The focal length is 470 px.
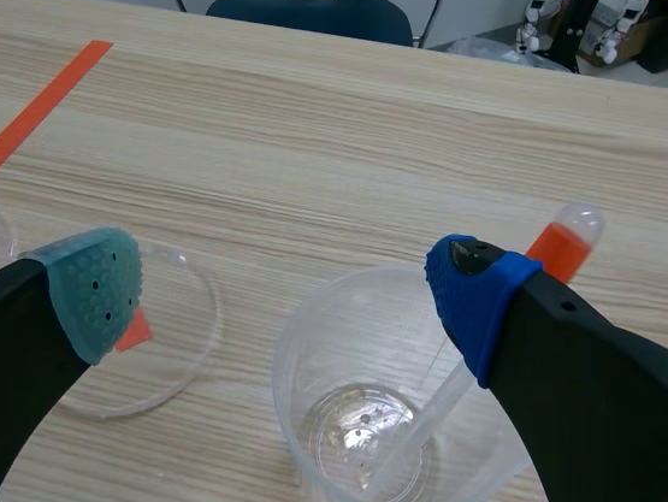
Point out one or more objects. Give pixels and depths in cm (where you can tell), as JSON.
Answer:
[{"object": "beaker", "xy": [288, 399]}, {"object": "bench", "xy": [297, 110], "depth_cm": 35.1}, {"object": "dropper", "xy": [444, 399]}, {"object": "glass dish", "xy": [165, 314]}]

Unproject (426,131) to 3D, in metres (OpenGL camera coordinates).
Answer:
(0.068, 0.088, -0.344)

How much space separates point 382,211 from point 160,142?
0.530 feet

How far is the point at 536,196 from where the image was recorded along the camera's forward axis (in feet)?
1.029

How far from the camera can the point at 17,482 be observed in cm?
20.3

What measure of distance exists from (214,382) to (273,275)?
6.7cm

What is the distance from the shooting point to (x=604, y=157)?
339 millimetres

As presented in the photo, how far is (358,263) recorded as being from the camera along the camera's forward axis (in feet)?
0.907

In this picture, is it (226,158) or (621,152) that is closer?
(226,158)

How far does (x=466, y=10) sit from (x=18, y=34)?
143.5cm

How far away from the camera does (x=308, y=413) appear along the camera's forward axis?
22.6 cm

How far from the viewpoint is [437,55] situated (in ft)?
1.314

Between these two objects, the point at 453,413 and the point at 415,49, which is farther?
the point at 415,49

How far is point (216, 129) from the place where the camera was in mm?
335

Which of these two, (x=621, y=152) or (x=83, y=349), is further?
(x=621, y=152)

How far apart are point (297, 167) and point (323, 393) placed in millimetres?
153

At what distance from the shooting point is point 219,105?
35.0 centimetres

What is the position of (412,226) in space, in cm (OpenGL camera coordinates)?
(4.8, 1.5, -29.3)
